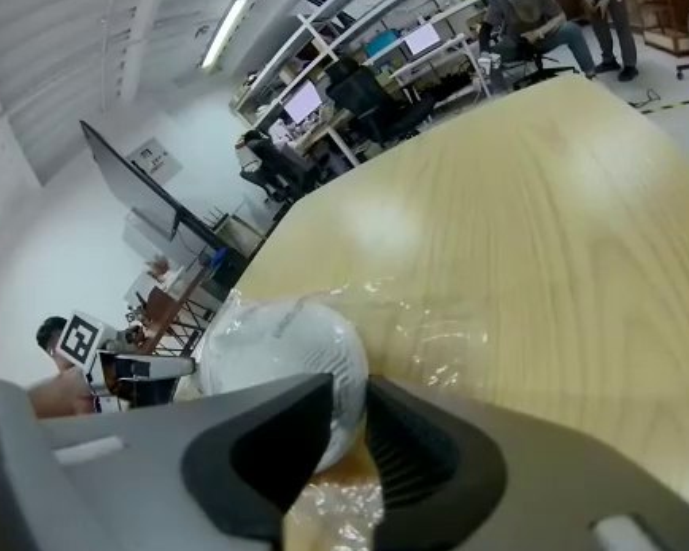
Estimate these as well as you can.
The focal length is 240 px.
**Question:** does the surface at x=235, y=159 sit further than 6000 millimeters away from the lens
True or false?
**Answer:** false

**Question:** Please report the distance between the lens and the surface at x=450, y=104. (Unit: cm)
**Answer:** ~233.7 centimeters

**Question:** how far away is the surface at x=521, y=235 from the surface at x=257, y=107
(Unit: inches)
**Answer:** ~179.3 inches

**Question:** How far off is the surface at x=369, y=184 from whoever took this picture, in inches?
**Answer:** ~13.8 inches

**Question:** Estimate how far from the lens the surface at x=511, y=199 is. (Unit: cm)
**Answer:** ~15.1 centimeters

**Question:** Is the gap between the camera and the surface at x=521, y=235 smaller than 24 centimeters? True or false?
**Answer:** true

